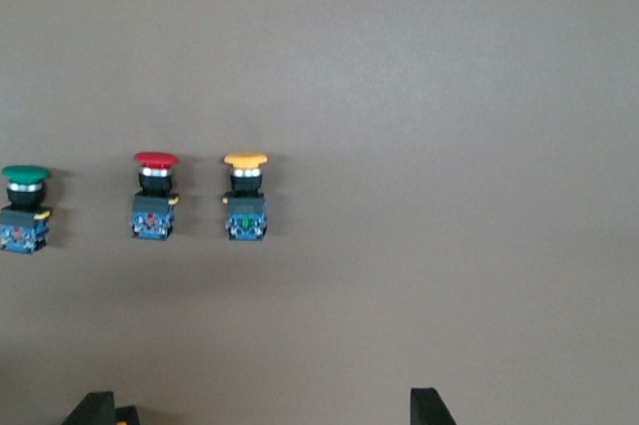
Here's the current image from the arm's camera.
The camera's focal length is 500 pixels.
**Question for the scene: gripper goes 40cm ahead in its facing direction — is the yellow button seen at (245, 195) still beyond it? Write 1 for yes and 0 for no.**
0

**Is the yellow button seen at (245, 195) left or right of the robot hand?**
Left

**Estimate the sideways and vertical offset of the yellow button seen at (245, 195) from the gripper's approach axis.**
Left 3.2cm, up 4.4cm

